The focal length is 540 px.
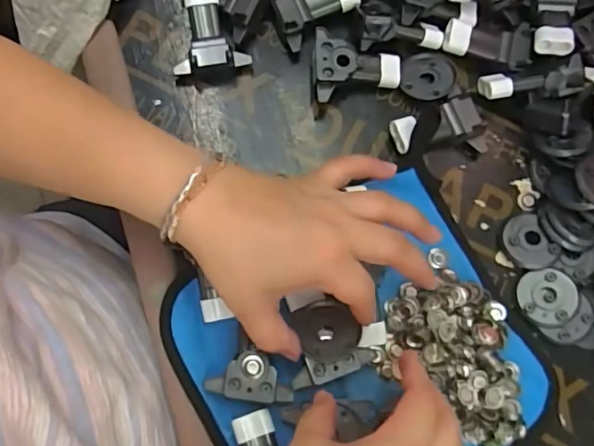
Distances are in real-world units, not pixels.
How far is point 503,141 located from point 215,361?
268 mm

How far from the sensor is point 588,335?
0.38m

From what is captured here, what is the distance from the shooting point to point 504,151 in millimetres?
416

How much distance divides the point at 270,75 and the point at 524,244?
0.734 ft

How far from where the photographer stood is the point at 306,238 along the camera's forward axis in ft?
0.92

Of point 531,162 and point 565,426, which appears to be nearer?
point 565,426

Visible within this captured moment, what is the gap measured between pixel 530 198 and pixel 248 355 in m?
0.24

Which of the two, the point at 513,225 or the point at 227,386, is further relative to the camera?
the point at 513,225

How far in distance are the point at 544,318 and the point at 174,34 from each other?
0.34m

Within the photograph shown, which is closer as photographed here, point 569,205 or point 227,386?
point 227,386

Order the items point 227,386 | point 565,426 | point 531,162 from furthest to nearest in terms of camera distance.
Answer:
point 531,162 > point 565,426 > point 227,386

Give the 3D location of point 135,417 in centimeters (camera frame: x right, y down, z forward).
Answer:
(-10.2, 12.2, 33.5)

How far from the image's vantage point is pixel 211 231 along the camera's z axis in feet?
0.92

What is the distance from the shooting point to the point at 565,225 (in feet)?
1.27

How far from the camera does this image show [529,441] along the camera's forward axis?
1.211ft

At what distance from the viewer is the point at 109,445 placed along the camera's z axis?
1.038 feet

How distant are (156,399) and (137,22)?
28.4 centimetres

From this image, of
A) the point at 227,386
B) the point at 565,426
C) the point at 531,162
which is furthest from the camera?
the point at 531,162

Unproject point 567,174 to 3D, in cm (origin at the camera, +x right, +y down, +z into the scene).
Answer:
(19.1, -3.4, 39.3)

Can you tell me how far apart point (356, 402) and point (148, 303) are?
0.15 metres

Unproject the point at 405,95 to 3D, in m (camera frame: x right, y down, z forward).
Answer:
(0.082, -0.096, 0.415)

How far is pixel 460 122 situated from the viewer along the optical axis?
15.81 inches

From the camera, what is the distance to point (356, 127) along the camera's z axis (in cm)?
41.3
